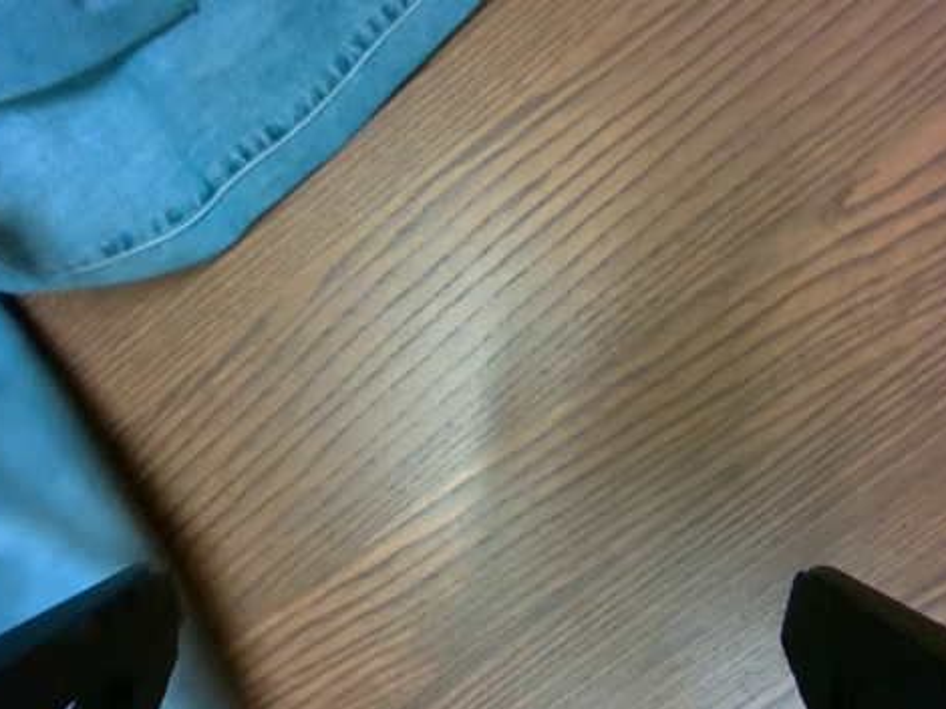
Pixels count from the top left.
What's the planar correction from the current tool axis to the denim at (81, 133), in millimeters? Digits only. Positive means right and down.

-204, -39

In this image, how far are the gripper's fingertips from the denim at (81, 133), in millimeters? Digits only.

341

